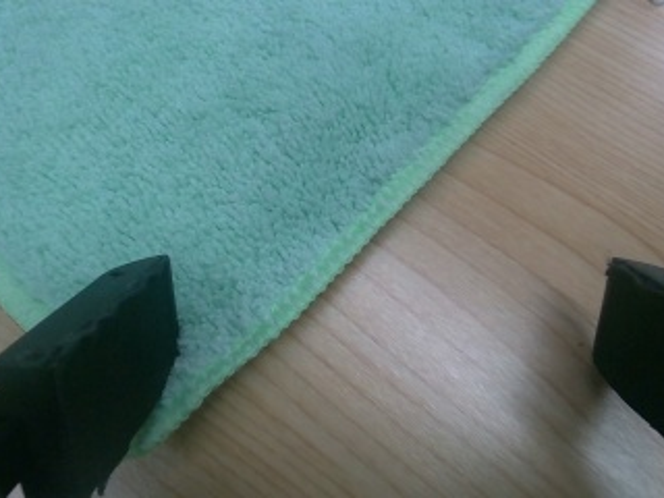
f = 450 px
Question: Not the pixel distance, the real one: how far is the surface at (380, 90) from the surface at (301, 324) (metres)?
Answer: about 0.066 m

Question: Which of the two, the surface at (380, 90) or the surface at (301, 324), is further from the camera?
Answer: the surface at (380, 90)

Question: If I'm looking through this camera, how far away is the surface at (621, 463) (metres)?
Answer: about 0.089 m

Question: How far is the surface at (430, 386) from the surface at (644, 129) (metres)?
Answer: about 0.093 m

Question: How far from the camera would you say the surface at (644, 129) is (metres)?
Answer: about 0.120 m

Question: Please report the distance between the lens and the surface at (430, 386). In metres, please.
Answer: about 0.096 m

